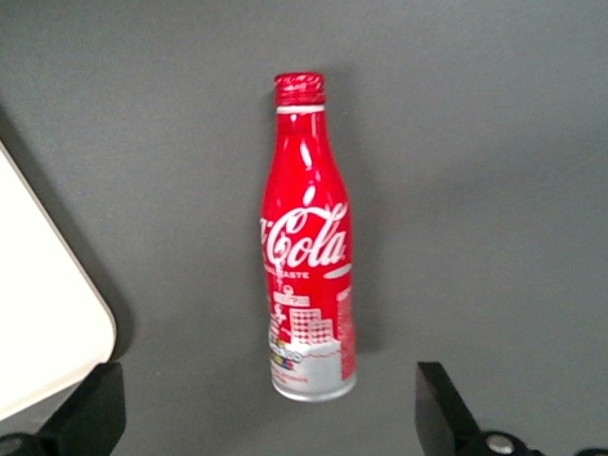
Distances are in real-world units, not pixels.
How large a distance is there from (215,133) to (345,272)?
0.379ft

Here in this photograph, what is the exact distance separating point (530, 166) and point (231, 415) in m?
0.258

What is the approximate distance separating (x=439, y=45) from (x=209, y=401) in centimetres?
27.7

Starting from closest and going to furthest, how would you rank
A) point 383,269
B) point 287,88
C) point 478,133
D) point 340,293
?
point 287,88, point 340,293, point 478,133, point 383,269

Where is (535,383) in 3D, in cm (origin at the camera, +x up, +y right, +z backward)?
(-10.6, 15.8, -34.5)

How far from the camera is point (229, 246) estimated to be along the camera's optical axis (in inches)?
12.61

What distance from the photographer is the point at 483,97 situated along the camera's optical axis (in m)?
0.297

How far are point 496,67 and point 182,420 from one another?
0.312m

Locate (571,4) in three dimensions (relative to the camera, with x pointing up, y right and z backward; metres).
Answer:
(0.131, 0.157, -0.284)

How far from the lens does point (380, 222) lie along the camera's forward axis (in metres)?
0.316

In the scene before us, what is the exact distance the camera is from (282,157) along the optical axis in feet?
0.881

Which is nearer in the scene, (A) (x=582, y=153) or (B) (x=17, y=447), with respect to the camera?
(B) (x=17, y=447)

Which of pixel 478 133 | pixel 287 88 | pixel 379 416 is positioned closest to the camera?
pixel 287 88

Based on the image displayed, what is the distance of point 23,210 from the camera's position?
314 millimetres

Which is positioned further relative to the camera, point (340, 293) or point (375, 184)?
point (375, 184)

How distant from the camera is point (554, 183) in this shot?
310 mm

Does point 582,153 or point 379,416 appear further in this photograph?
point 379,416

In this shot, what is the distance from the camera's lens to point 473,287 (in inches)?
12.89

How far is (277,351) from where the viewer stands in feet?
0.965

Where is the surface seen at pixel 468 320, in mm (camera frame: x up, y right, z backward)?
(-61, 109, -333)

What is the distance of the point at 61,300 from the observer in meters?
0.329

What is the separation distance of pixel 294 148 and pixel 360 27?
0.287 feet

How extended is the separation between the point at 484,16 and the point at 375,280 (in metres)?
0.174
